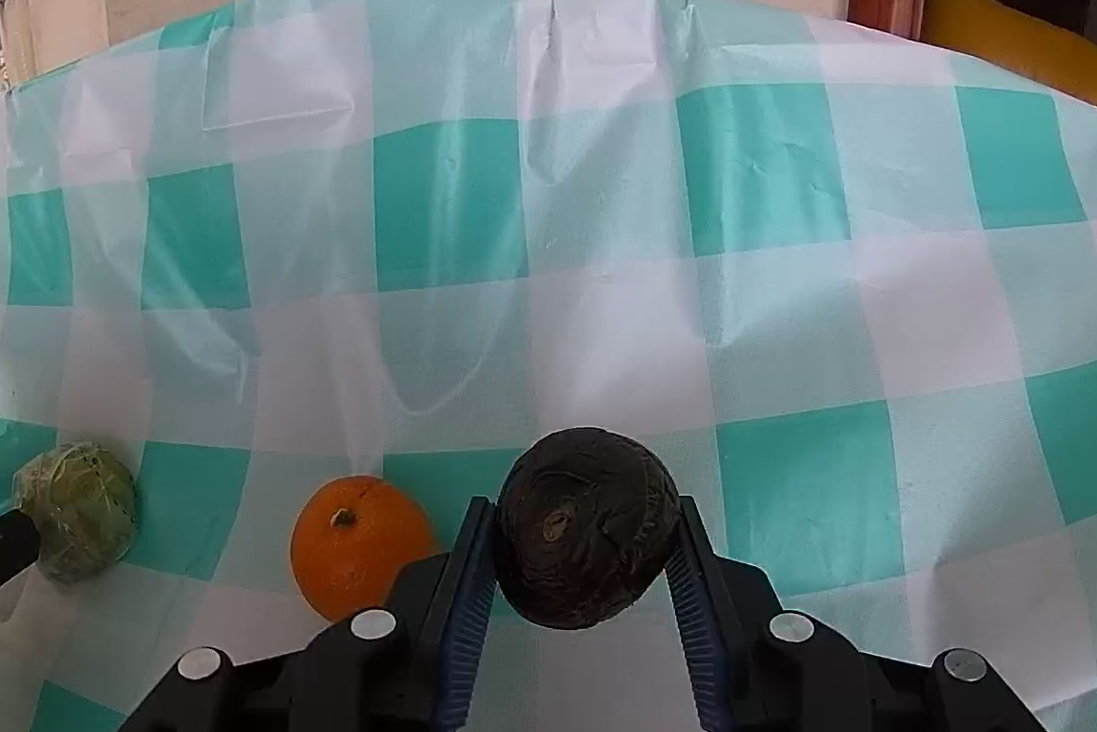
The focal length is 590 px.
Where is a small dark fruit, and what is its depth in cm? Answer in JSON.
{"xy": [588, 506], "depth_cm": 10.8}
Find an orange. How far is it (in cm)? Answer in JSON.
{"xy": [362, 528], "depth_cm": 14.7}
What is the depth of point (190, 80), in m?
0.170
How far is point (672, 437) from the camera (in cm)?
18.3
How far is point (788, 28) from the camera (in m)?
0.171
